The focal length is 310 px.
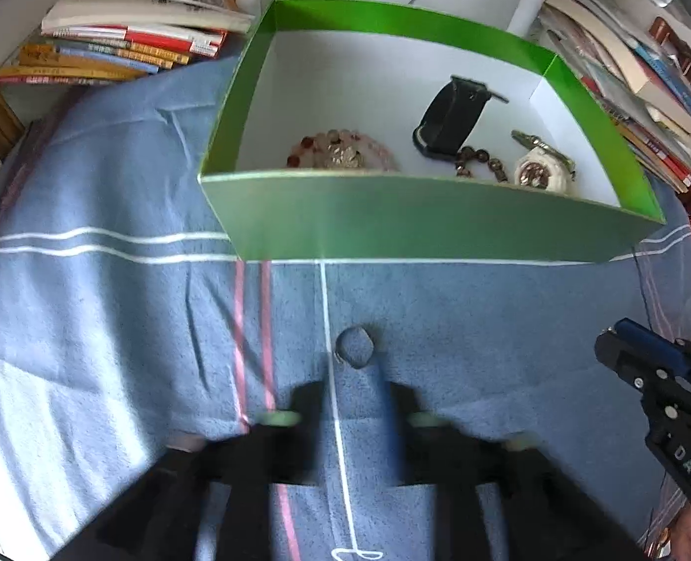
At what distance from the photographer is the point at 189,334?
14.6cm

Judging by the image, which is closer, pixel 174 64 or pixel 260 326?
pixel 260 326

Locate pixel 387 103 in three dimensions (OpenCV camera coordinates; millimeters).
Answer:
(33, -143, 215)

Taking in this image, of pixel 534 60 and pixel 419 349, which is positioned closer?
pixel 419 349

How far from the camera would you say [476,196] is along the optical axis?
0.11 metres

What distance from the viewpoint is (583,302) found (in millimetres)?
172

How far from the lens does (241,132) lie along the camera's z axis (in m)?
0.14

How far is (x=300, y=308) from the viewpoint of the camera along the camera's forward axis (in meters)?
0.16

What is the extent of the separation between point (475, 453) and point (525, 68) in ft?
1.11

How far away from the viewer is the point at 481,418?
5.60 inches

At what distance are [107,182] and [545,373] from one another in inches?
13.18

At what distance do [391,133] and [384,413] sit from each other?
0.604ft

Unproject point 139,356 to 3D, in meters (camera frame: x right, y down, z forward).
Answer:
(-0.114, 0.041, 0.136)

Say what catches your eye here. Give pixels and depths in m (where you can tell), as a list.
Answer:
- blue cloth (104, 316): 0.138 m
- plain ring (354, 347)

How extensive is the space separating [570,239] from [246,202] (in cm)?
17.8

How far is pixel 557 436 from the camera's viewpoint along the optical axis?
0.14 meters

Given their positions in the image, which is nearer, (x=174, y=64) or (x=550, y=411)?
(x=550, y=411)

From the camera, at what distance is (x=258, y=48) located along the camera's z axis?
14.9cm
